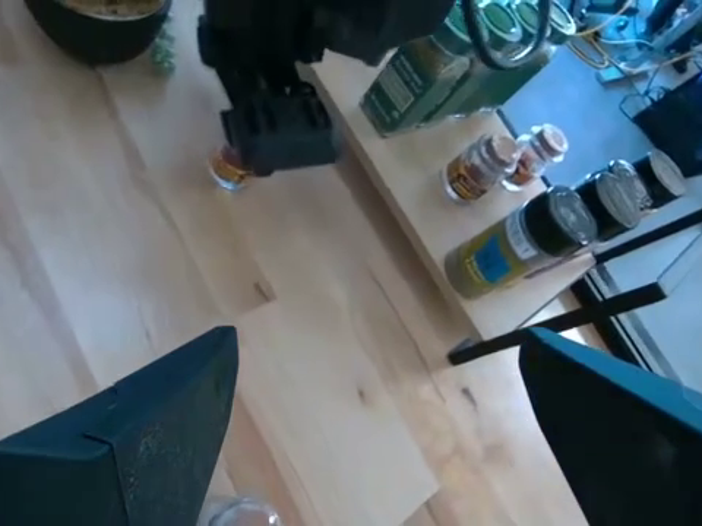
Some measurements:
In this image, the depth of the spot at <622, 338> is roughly 49.8 centimeters.
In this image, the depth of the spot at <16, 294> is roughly 26.9 centimeters.
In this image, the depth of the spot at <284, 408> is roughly 31.8 centimeters.
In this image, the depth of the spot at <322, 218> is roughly 39.8 centimeters.
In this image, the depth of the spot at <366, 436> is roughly 33.9 centimeters.
